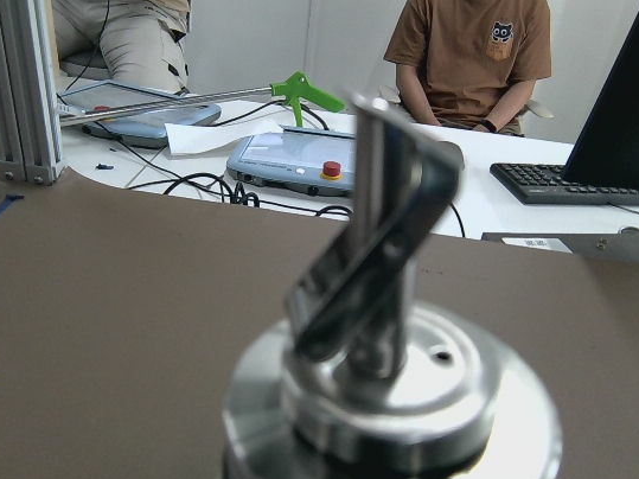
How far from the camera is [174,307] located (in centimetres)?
45.2

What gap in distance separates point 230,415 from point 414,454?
6.2cm

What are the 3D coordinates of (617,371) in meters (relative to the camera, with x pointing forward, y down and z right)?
(0.449, 0.107, 0.242)

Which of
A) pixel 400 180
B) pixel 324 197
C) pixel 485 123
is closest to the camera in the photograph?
pixel 400 180

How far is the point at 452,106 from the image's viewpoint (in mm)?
1837

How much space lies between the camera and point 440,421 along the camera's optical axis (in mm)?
156

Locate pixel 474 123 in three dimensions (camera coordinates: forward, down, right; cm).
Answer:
(182.2, -38.3, 51.4)

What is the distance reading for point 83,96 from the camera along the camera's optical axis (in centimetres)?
107.7

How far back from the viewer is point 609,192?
3.221 feet

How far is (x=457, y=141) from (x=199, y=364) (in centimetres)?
90.9

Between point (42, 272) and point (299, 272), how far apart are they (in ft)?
0.740

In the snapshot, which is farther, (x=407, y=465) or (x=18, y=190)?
(x=18, y=190)

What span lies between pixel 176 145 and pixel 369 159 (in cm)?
85.1

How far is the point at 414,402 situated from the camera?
0.161 metres

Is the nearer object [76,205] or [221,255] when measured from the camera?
[221,255]

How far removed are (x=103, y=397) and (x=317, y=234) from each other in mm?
280

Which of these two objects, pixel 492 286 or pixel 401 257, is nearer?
pixel 401 257

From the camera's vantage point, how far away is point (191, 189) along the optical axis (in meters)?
0.841

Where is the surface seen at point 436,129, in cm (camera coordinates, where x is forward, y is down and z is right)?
(122.9, -24.5, 26.2)

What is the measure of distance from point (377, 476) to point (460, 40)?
1.859 metres

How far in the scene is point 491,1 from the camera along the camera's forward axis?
5.829 feet

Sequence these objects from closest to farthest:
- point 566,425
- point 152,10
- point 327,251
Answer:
point 327,251, point 566,425, point 152,10

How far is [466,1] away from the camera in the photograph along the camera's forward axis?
5.866 ft
